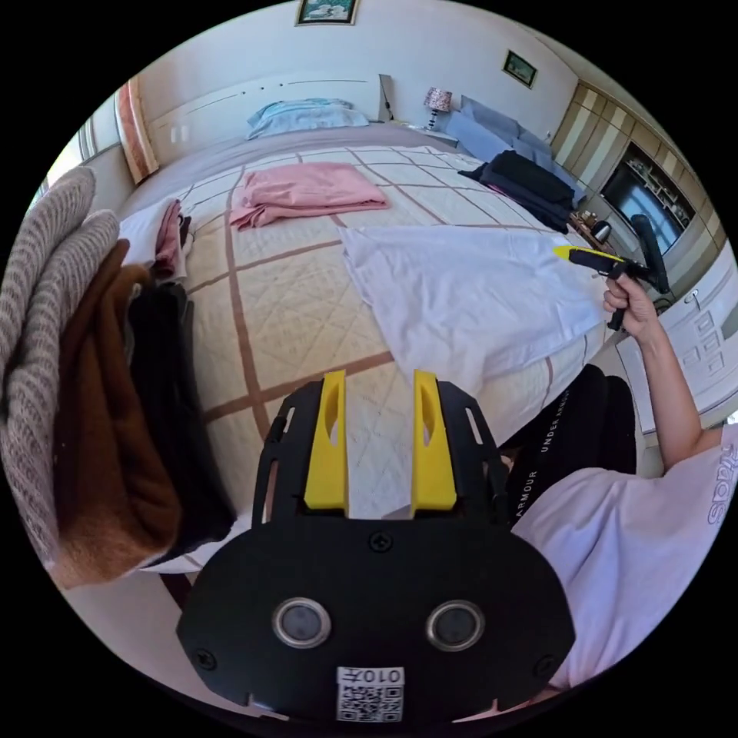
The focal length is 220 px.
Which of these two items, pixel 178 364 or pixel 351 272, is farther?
pixel 351 272

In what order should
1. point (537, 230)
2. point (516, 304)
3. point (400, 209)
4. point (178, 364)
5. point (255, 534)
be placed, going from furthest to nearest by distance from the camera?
point (537, 230) → point (400, 209) → point (516, 304) → point (178, 364) → point (255, 534)

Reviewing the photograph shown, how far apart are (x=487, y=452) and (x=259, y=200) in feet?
1.292

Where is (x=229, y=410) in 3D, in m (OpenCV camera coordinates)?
(-0.129, 0.031, 0.170)

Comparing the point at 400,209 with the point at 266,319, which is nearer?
the point at 266,319

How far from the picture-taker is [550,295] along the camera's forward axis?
0.920ft

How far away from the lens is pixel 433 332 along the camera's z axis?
0.219m

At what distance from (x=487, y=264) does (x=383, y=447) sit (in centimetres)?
30.0

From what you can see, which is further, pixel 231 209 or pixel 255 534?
pixel 231 209

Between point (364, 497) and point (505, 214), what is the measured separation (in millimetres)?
645

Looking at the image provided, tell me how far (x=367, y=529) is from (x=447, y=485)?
3.1 cm

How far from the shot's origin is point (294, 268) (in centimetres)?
23.4

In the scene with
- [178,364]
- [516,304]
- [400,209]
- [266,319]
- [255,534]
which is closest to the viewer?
[255,534]

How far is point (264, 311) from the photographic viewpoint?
20.8cm

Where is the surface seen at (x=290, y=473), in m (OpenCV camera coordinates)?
(-0.028, 0.034, 0.068)

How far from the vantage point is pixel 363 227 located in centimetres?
27.7

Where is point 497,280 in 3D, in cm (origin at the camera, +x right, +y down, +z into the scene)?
(18.4, -13.9, 26.4)

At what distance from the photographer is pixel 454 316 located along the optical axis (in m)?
0.229

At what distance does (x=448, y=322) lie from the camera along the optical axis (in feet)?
0.737

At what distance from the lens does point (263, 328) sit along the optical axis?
7.91 inches

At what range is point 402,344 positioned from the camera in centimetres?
21.1

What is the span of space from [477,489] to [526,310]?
0.299 meters

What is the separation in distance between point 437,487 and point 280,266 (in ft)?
0.914
